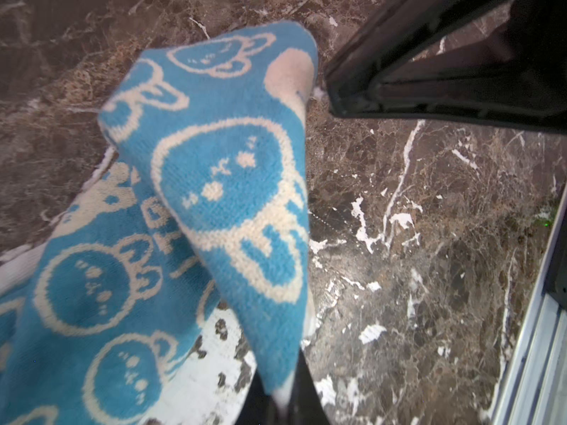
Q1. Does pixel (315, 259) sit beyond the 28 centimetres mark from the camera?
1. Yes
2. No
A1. 2

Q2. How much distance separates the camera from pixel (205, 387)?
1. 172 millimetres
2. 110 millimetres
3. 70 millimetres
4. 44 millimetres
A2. 1

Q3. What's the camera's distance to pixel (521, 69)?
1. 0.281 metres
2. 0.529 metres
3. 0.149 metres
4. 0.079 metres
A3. 4

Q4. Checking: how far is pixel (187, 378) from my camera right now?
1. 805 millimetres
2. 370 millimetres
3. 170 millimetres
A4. 3

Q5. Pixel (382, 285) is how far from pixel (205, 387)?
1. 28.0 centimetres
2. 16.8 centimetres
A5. 2

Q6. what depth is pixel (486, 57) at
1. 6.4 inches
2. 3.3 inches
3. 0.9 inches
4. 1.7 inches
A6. 2

